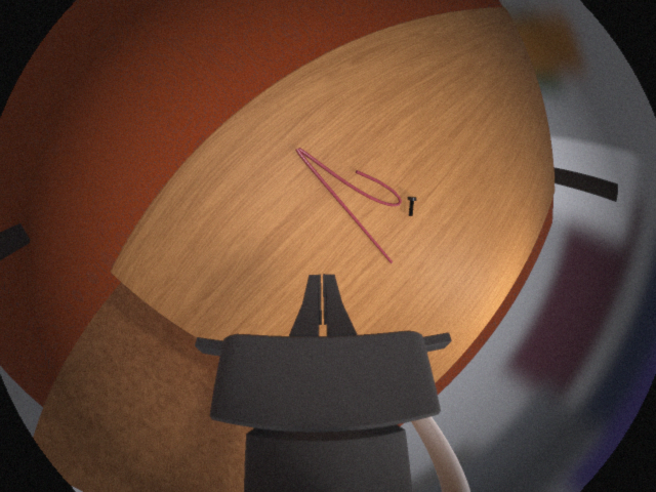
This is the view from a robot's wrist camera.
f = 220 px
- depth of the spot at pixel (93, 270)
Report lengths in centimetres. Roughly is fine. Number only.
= 71
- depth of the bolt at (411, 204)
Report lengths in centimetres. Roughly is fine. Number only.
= 33
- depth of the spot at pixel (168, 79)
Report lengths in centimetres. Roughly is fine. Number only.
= 62
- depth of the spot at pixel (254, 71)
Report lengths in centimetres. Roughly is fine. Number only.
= 77
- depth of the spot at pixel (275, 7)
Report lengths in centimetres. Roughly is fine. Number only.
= 64
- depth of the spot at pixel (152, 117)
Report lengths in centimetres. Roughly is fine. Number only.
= 65
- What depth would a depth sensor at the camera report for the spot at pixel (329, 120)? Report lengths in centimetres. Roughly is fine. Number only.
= 25
